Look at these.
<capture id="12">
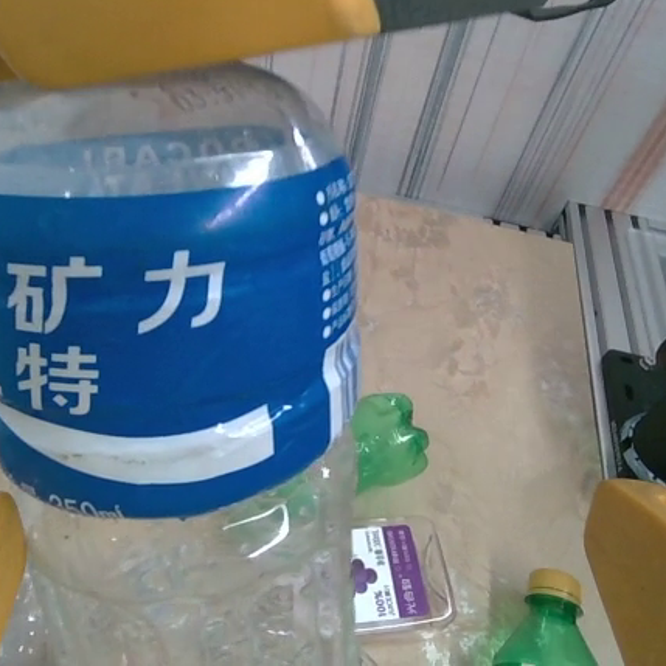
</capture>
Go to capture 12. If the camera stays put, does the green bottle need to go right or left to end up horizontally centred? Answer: Left.
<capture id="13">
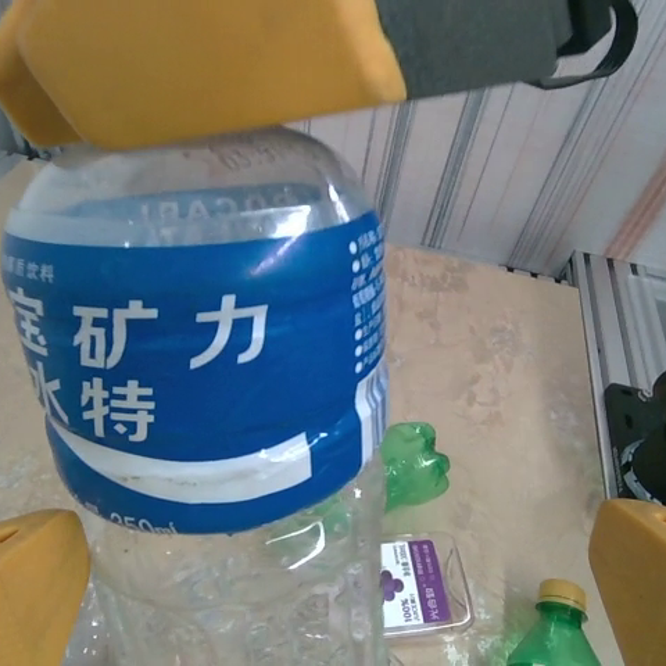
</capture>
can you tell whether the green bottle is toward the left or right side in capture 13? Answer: Right.
